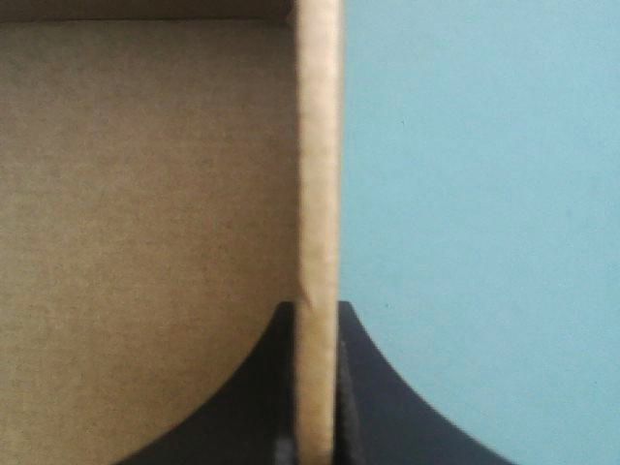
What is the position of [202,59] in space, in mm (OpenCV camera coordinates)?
(-37, -52, 167)

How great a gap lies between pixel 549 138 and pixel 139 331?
39.1cm

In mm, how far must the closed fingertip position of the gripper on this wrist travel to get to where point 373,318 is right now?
274

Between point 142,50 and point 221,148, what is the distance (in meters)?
0.043

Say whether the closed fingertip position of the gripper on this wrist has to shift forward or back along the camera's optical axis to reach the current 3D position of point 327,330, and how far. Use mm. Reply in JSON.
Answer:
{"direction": "back", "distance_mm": 47}

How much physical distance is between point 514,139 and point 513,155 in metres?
0.015

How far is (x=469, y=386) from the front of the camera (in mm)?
370

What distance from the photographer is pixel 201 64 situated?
16.7 cm

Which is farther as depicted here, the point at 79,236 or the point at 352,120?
the point at 352,120

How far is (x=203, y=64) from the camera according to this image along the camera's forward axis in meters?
0.167

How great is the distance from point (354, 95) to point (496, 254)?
0.186 meters

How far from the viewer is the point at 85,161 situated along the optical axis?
0.572ft

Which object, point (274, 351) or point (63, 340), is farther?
point (63, 340)

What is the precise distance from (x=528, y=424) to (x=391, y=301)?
0.435 ft

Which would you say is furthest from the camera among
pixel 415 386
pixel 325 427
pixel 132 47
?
pixel 415 386

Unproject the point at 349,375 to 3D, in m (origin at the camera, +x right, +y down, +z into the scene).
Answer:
(0.007, 0.029, 0.083)

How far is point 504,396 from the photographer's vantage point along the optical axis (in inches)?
14.47

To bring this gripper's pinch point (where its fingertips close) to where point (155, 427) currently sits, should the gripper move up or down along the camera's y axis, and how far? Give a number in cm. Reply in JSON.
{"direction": "down", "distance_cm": 4.8}

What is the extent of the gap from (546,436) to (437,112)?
27.5cm

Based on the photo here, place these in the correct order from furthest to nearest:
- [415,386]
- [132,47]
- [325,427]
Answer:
1. [415,386]
2. [132,47]
3. [325,427]

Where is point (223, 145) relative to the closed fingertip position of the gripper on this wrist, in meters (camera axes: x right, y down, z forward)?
(-0.032, -0.055, 0.048)

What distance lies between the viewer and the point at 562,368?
14.71 inches

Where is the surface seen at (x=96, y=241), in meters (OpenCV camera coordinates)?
(-0.078, 0.012, 0.177)

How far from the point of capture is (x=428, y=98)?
17.30 inches

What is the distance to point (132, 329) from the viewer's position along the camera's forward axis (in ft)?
0.588

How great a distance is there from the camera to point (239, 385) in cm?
8.1

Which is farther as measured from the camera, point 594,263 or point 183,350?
point 594,263
